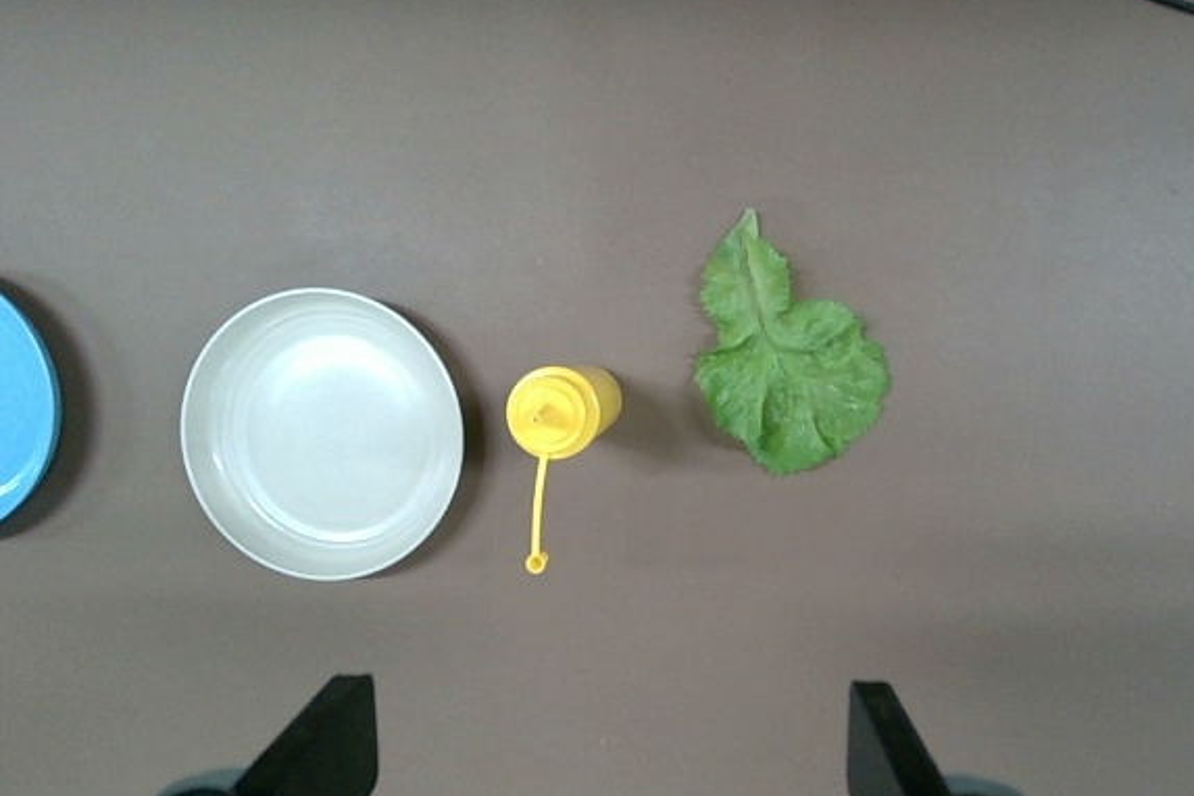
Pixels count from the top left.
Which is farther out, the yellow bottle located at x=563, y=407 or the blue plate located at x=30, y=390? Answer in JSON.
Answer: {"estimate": "blue plate"}
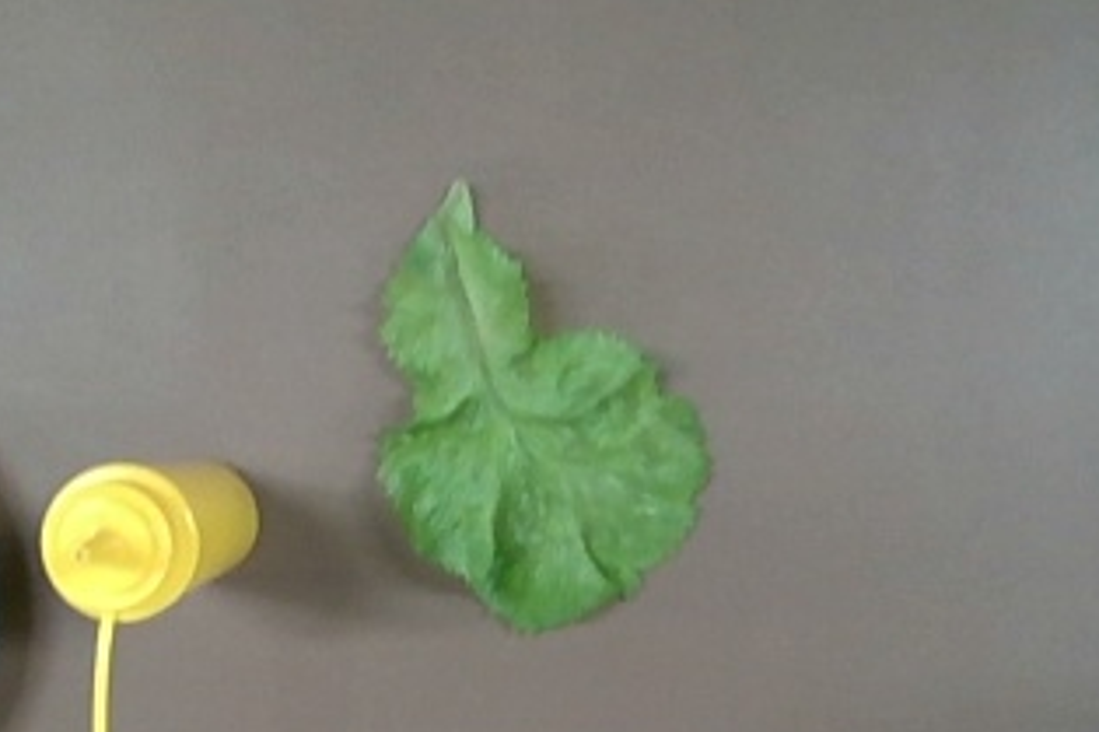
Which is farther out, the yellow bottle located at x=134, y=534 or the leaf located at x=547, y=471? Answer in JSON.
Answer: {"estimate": "leaf"}
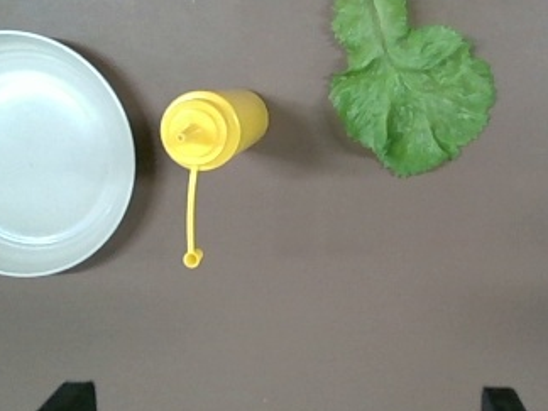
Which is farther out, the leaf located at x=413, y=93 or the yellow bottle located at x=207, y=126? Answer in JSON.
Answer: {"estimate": "leaf"}
